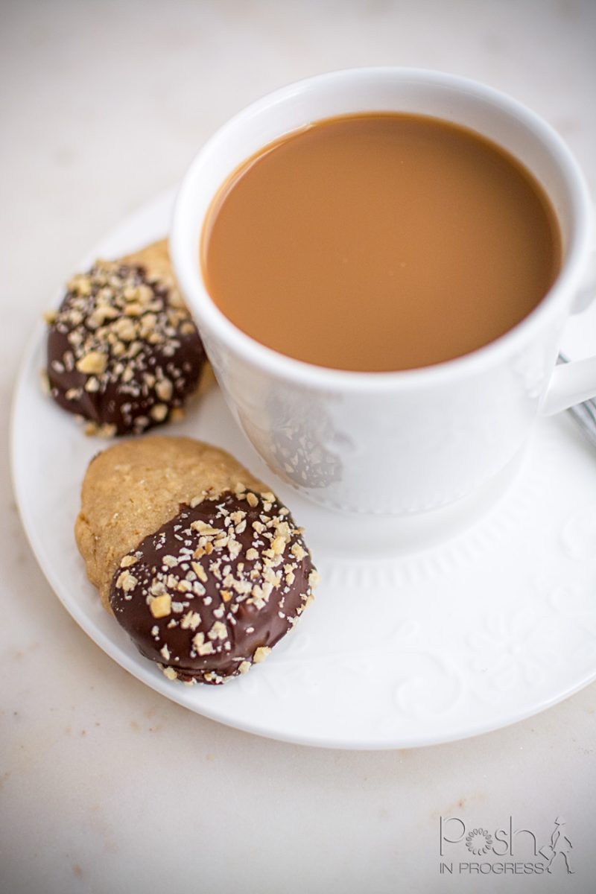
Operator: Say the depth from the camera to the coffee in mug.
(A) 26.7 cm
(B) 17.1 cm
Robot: (A) 26.7 cm
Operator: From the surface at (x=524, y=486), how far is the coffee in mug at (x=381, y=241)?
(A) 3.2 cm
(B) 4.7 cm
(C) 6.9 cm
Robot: (C) 6.9 cm
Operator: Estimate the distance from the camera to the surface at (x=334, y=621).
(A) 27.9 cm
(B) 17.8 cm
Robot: (A) 27.9 cm
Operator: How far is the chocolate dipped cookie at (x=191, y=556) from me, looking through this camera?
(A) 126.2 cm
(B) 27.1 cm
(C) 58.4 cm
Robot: (B) 27.1 cm
